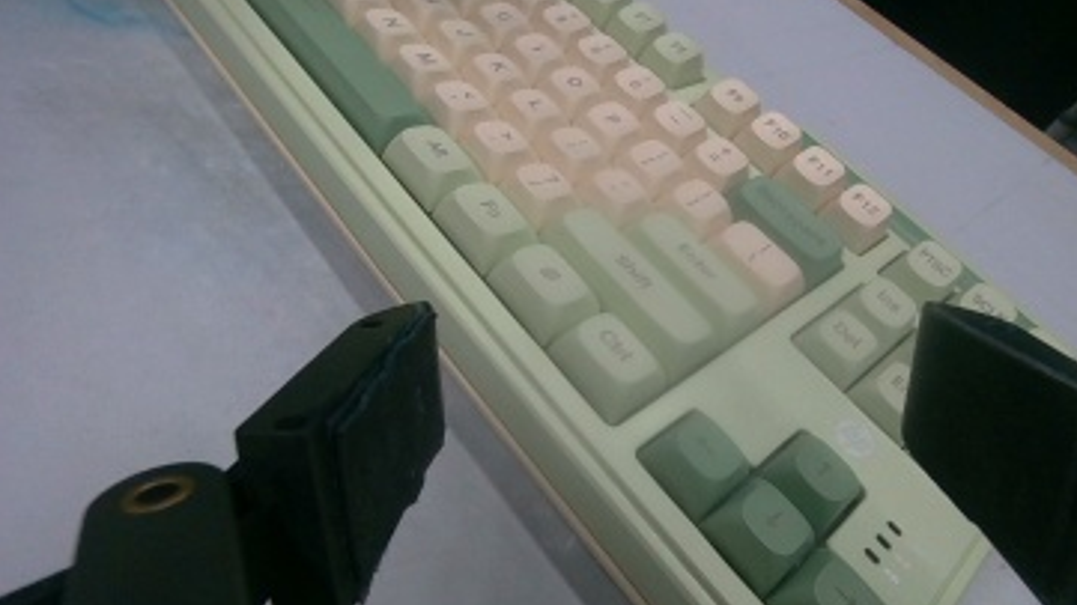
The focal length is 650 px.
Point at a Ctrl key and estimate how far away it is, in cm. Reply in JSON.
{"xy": [598, 353], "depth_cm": 14.0}
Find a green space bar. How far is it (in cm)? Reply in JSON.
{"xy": [365, 90], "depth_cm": 17.1}
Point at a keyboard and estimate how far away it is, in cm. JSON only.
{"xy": [678, 278], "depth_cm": 16.3}
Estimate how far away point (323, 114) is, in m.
0.170
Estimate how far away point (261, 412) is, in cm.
6.7
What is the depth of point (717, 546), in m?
0.127
